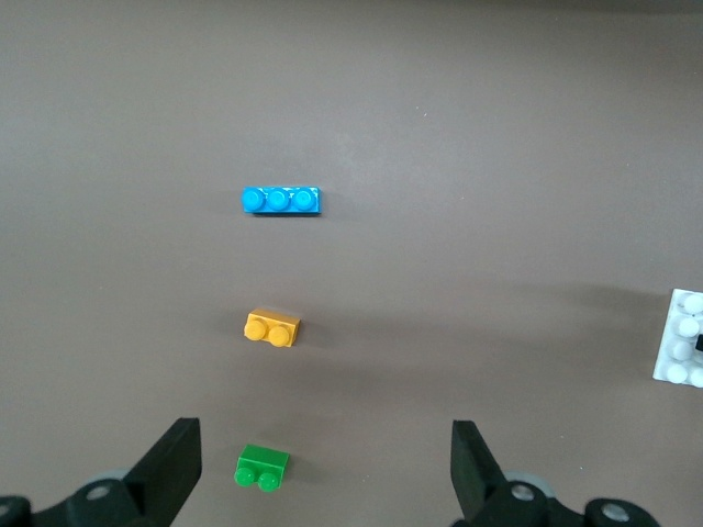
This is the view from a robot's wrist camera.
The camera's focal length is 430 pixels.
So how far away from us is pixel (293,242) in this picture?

57.6 centimeters

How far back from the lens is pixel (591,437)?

59.3 centimeters

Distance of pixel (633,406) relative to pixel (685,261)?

21.1 centimeters

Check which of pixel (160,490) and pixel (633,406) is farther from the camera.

Pixel (633,406)

